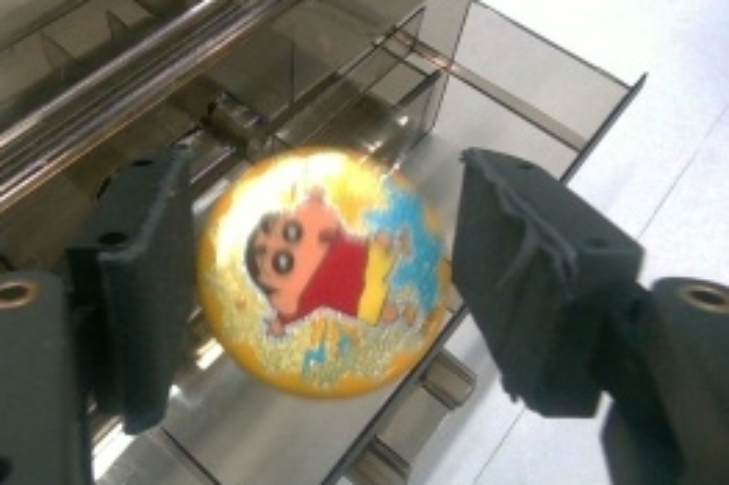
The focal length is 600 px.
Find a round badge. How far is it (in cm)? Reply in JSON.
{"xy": [322, 267], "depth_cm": 9.3}
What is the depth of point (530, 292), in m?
0.083
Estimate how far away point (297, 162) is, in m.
0.098
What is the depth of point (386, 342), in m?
0.093
